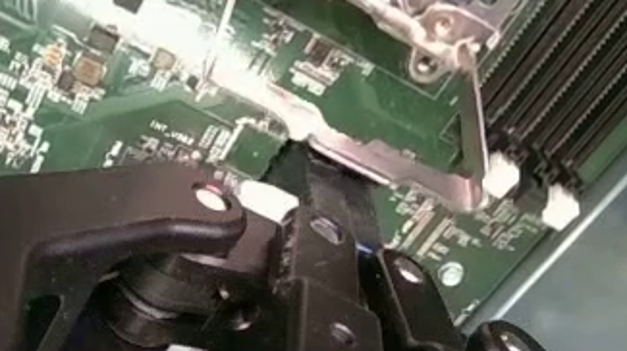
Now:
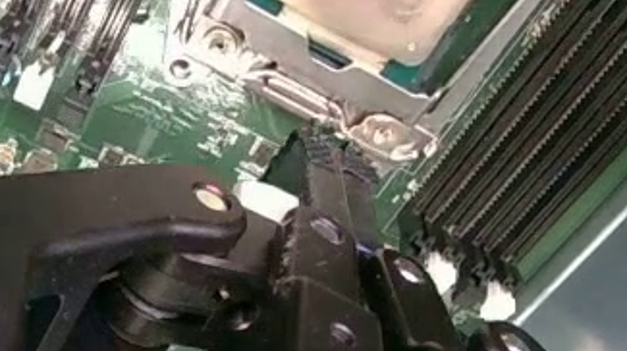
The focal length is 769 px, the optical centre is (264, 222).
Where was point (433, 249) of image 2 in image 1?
[494, 149]
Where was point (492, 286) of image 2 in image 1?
[553, 190]
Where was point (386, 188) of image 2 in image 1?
[443, 90]
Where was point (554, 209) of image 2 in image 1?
[617, 109]
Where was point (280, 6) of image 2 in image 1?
out of view
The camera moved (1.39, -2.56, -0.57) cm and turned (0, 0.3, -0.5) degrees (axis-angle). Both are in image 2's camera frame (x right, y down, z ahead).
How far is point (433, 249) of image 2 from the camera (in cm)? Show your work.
Same point in image 1: (494, 149)
Lens distortion: small
With the camera's turn undone = (494, 149) rotated by (0, -0.3, 0.5) degrees = (490, 151)
Shift in y = 151 - 249 = -98 px
Pixels from centre = 151 - 222 = -71 px
Depth = (focal length * move down - pixels from centre * move ahead) / shift = (769 * (-2.56) - (-71) * (-0.57)) / (-98) = (-1968.64 - 40.47) / (-98) = -2009.11 / (-98) = 20.5 cm
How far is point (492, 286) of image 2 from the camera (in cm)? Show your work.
Same point in image 1: (553, 190)
Lens distortion: small
With the camera's turn undone = (553, 190) rotated by (0, -0.3, 0.5) degrees = (549, 193)
Shift in y = 193 - 286 = -93 px
Pixels from centre = 193 - 222 = -29 px
Depth = (focal length * move down - pixels from centre * move ahead) / shift = (769 * (-2.56) - (-29) * (-0.57)) / (-93) = (-1968.64 - 16.53) / (-93) = -1985.17 / (-93) = 21.3 cm
